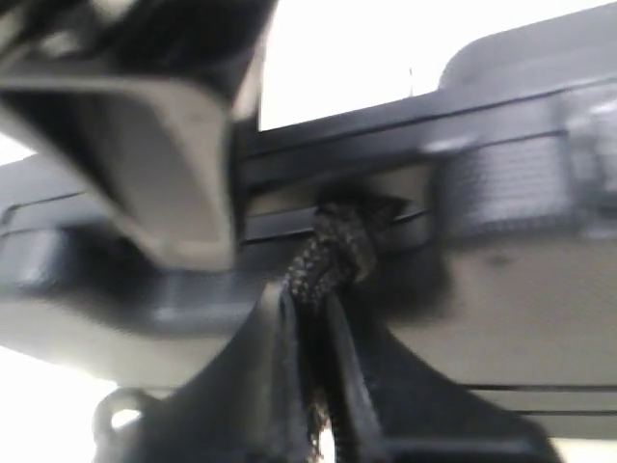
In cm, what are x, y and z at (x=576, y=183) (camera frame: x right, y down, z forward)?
(5.0, -0.5, 8.8)

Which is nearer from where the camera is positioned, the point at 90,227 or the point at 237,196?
the point at 237,196

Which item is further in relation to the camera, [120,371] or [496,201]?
[120,371]

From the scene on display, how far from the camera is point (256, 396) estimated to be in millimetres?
70

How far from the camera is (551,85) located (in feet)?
0.312

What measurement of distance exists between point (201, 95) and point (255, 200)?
44 mm

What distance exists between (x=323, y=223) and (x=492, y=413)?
0.061 meters

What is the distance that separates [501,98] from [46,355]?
205mm

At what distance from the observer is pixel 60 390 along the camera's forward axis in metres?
0.432

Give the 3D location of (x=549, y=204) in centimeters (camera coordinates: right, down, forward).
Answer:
(4.5, -0.1, 8.9)

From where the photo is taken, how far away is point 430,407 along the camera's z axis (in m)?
0.065

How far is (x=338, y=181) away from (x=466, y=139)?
29 millimetres

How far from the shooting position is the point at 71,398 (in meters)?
0.419

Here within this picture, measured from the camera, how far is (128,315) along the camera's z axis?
170 millimetres

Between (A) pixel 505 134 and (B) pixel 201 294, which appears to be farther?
(B) pixel 201 294

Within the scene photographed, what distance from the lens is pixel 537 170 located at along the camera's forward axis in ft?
0.300

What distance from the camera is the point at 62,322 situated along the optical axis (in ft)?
0.546
